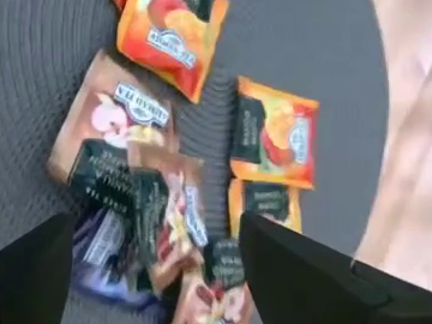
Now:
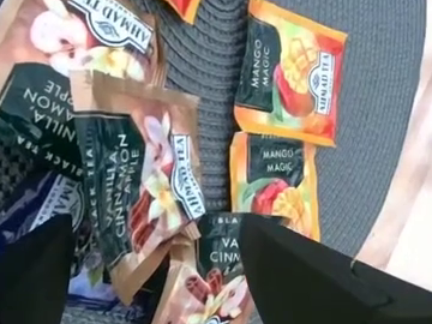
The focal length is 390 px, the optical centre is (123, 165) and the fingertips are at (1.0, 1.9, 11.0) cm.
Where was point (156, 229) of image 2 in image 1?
[174, 251]
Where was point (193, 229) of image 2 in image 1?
[198, 256]
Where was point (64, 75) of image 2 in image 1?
[115, 146]
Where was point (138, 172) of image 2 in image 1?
[164, 209]
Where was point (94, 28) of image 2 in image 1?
[131, 113]
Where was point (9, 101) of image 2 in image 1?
[80, 165]
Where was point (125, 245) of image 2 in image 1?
[155, 259]
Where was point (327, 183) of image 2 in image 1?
[310, 219]
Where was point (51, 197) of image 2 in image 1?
[103, 225]
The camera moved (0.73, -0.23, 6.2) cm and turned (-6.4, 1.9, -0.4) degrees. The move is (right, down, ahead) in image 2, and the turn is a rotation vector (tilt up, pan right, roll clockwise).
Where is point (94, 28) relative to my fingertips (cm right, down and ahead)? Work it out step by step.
In image 1: (131, 113)
Lens distortion: small
Corrected for the turn = (131, 113) rotated by (6.4, -1.9, 0.4) degrees = (119, 68)
Parallax in y = 68 - 28 = 40 px
Pixels from centre = 68 - 165 = -97 px
Depth = (focal length × move down - pixels from centre × move ahead) / parallax = (390 × (-0.23) - (-97) × 6.2) / 40 = (-89.7 - (-601.4)) / 40 = 511.7 / 40 = 12.8 cm
Right of the camera = (x - centre x) × depth / focal length = (94 - 123) × 12.8 / 390 = -1.0 cm
Down from the camera = (y - centre y) × depth / focal length = (28 - 165) × 12.8 / 390 = -4.5 cm
Offset = (right, down, depth) - fingertips = (-1.0, -4.5, 12.8) - (1.0, 1.9, 11.0) = (-2.0, -6.4, 1.8) cm
Would the fingertips close on that exact spot? no
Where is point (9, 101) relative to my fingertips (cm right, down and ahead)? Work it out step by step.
In image 1: (80, 165)
Lens distortion: small
Corrected for the turn = (80, 165) rotated by (6.4, -1.9, 0.4) degrees = (67, 121)
Parallax in x = 67 - 9 = 58 px
Pixels from centre = 67 - 123 = -56 px
Depth = (focal length × move right - pixels from centre × move ahead) / parallax = (390 × 0.73 - (-56) × 6.2) / 58 = (284.7 - (-347.2)) / 58 = 631.9 / 58 = 10.9 cm
Right of the camera = (x - centre x) × depth / focal length = (9 - 123) × 10.9 / 390 = -3.2 cm
Down from the camera = (y - centre y) × depth / focal length = (101 - 165) × 10.9 / 390 = -1.8 cm
Offset = (right, down, depth) - fingertips = (-3.2, -1.8, 10.9) - (1.0, 1.9, 11.0) = (-4.2, -3.7, -0.1) cm
Would the fingertips close on that exact spot? no
